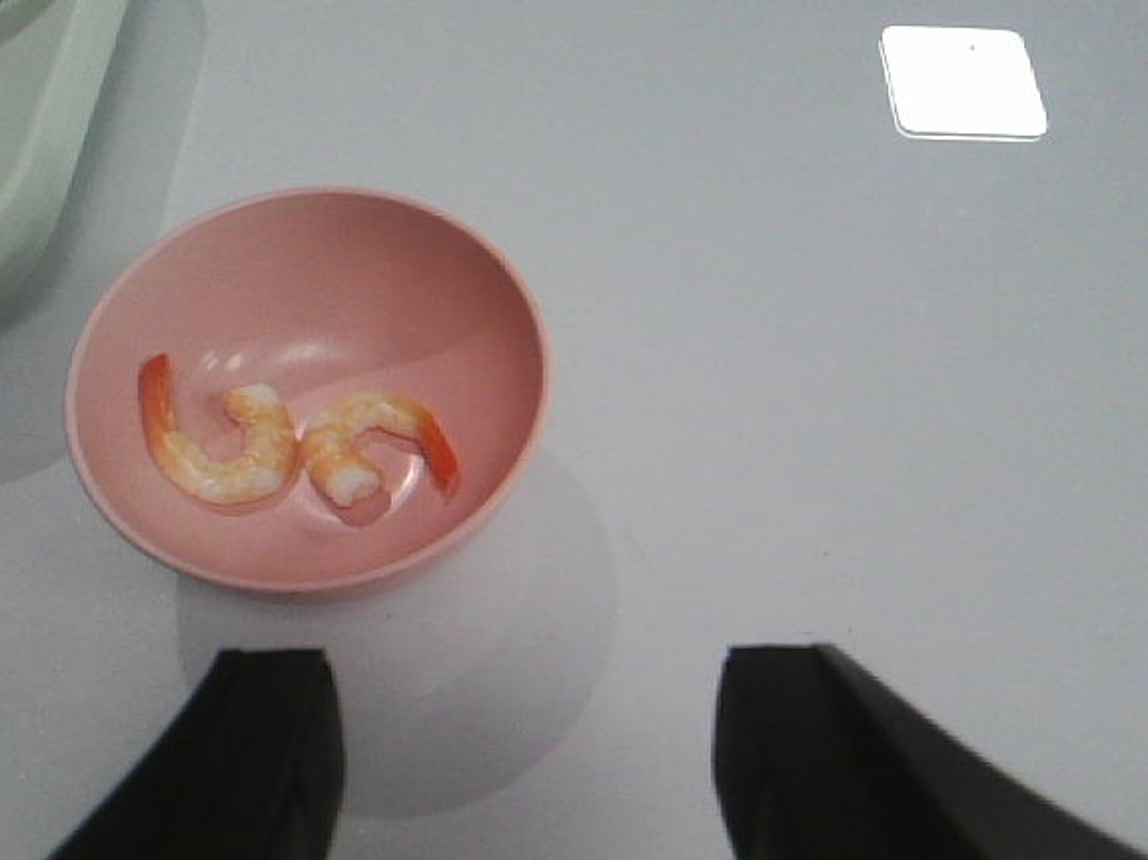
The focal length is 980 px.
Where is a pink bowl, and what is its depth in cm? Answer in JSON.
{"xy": [322, 294], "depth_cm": 32.8}
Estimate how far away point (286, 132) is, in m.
0.404
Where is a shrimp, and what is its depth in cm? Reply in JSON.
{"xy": [242, 479], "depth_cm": 30.9}
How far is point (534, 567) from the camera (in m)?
0.314
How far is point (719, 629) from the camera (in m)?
0.305
